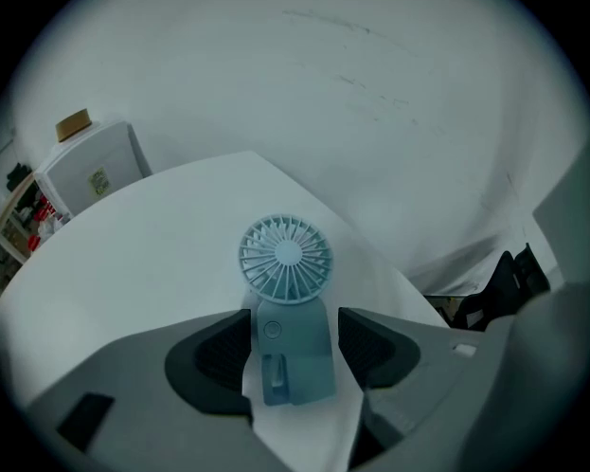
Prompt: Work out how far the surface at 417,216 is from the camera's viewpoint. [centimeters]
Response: Approximately 41.2 cm

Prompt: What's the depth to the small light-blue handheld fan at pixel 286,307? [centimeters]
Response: Approximately 8.4 cm

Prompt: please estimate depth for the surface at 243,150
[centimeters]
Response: Approximately 31.9 cm

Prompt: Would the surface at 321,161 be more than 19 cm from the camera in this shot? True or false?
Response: True

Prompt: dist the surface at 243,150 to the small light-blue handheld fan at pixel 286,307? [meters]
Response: Approximately 0.372 m

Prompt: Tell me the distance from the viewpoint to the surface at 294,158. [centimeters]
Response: Approximately 32.9 cm

